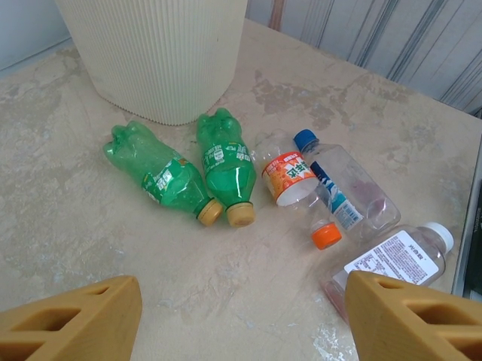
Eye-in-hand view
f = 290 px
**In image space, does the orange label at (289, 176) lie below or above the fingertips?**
above

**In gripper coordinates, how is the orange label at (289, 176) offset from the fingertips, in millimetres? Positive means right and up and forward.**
[57, -75, 238]

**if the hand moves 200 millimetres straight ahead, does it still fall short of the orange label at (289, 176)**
yes

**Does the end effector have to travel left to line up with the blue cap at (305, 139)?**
no

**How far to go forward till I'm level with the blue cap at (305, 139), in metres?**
0.31

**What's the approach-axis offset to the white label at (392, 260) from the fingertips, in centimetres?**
17

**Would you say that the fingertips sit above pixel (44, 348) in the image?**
yes

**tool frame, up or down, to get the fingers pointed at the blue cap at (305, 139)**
down

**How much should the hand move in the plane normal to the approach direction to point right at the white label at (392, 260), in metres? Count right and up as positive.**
[0.16, -0.14]

